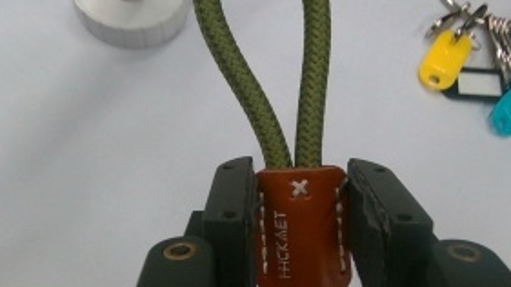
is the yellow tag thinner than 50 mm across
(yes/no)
yes

